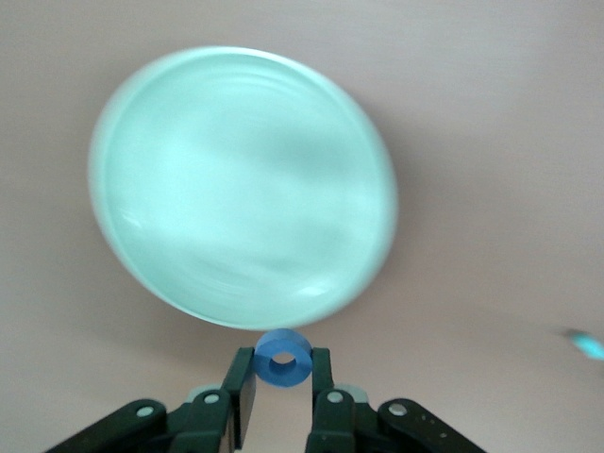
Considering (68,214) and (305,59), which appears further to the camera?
(68,214)

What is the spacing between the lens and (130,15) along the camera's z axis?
22.7cm

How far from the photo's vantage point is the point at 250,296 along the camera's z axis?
29.2 centimetres

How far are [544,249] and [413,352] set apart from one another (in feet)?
0.437

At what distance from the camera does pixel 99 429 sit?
10.0cm

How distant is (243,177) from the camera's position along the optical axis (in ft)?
0.853

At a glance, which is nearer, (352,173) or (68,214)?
(352,173)

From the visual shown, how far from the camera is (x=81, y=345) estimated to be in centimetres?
34.3

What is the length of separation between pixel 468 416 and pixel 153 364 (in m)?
0.305

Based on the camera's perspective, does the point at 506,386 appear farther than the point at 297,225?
Yes

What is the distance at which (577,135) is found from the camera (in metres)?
0.237

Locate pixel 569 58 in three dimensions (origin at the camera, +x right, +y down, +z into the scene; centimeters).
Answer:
(16.0, -10.4, 22.0)

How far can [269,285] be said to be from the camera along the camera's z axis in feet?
0.953

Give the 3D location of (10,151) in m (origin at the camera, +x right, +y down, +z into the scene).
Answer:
(-0.218, -0.059, 0.268)

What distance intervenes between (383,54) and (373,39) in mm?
11

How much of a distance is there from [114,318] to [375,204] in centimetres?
25.2

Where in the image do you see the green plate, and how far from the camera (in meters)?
(235, 179), 0.261 meters

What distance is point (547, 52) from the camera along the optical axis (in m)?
0.219
